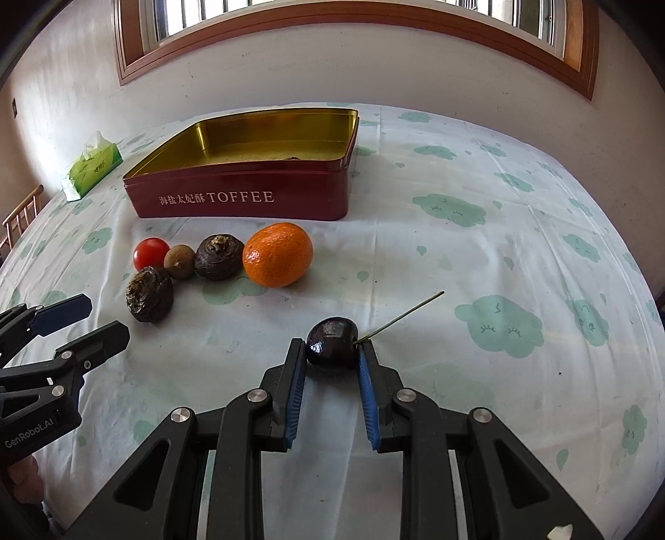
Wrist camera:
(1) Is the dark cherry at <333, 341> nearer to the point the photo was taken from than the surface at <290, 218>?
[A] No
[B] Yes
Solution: [B]
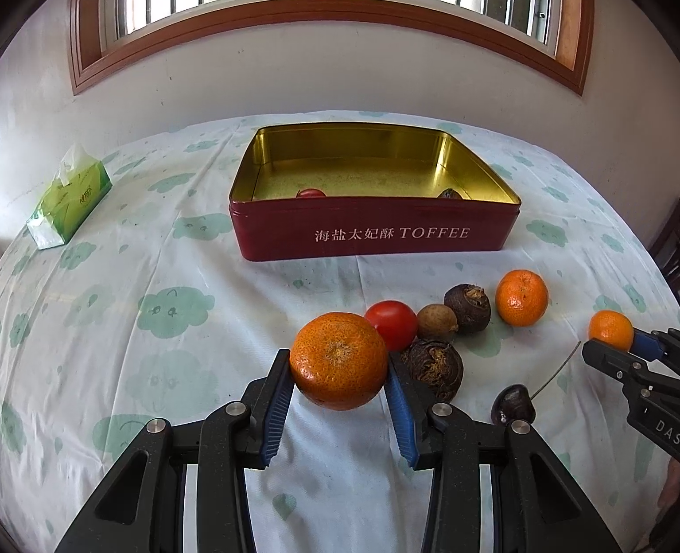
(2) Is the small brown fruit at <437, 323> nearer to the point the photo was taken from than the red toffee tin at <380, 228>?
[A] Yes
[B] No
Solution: [A]
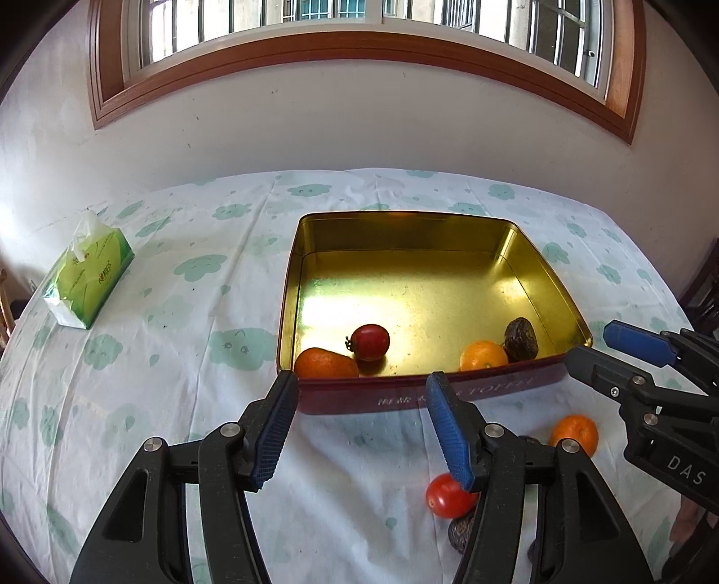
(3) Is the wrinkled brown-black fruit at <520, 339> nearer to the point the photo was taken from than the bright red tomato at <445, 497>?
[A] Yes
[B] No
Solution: [B]
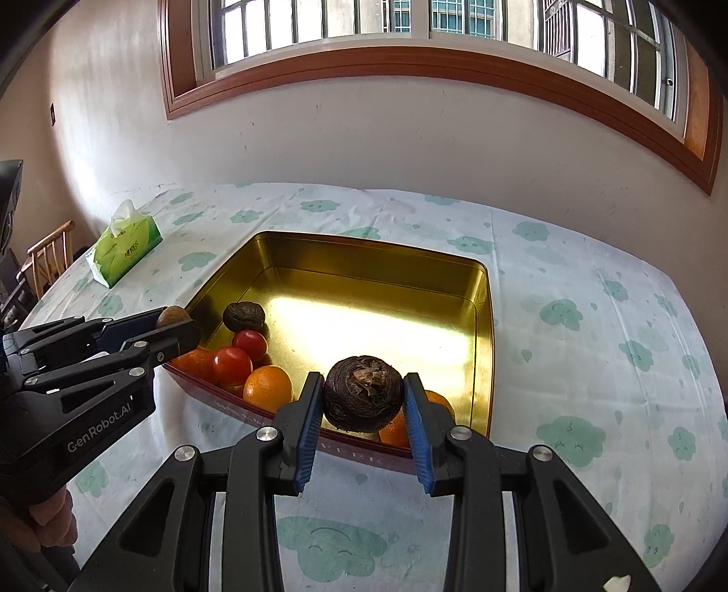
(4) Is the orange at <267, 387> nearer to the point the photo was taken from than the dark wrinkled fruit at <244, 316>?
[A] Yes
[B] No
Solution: [A]
